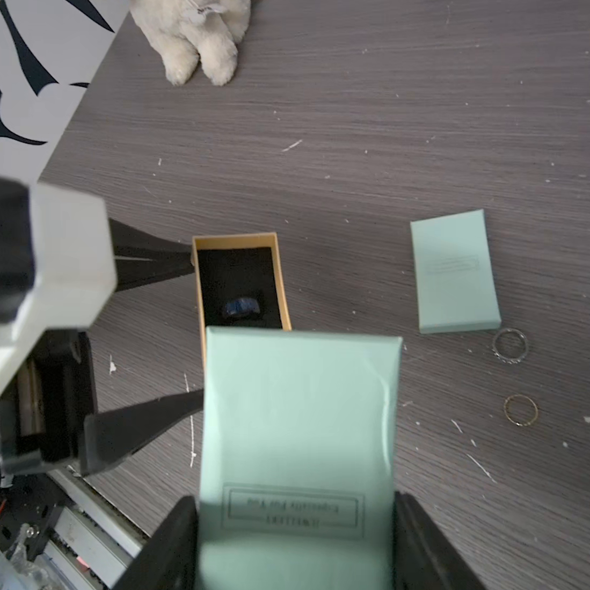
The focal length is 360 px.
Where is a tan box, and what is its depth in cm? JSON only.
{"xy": [236, 262], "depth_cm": 20.5}
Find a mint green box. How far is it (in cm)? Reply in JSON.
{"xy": [458, 305], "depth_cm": 24.6}
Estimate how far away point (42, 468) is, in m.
0.15
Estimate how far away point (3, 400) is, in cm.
14.3
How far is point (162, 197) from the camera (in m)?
0.45
